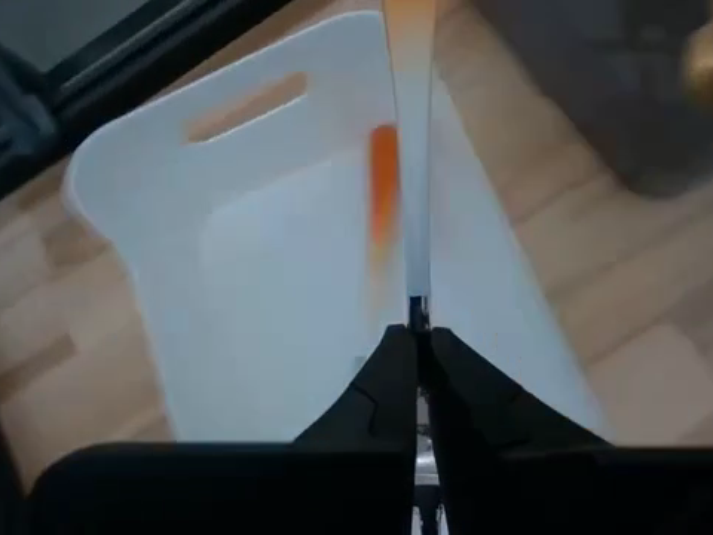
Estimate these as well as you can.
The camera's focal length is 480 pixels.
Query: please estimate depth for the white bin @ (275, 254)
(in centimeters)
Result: Its depth is about 24.4 centimeters.
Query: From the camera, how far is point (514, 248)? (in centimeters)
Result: About 22.3 centimeters.
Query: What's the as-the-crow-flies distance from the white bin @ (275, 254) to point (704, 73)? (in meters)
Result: Looks like 0.204 meters.
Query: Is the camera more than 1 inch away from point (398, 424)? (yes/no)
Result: yes
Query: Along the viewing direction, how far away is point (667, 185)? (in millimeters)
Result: Close to 216 millimeters.
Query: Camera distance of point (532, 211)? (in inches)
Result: Maybe 8.9 inches.
